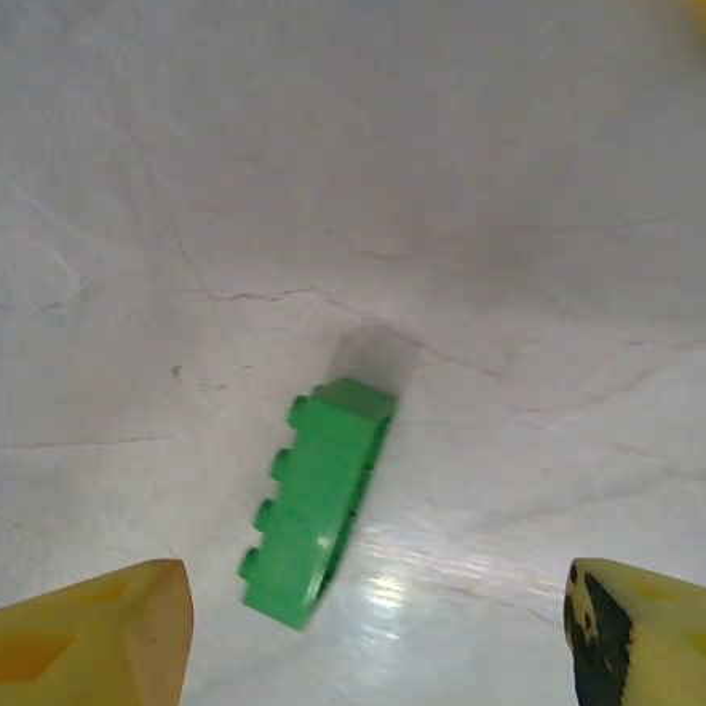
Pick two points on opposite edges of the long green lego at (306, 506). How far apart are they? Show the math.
True span ≈ 6.9 cm
Edge pixels: (268, 615), (353, 379)
Apparent span = √((353 − 268)² + (615 − 379)²) = 251 px
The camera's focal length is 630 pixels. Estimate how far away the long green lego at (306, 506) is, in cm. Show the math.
Distance = focal length × true span ÷ apparent span = 630 × 6.9 ÷ 251 = 17.3 cm
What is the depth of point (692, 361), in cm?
16.5
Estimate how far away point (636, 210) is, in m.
0.164
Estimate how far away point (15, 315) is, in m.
0.218
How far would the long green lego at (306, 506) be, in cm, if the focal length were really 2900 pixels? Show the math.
Distance = focal length × true span ÷ apparent span = 2900 × 6.9 ÷ 251 = 79.7 cm
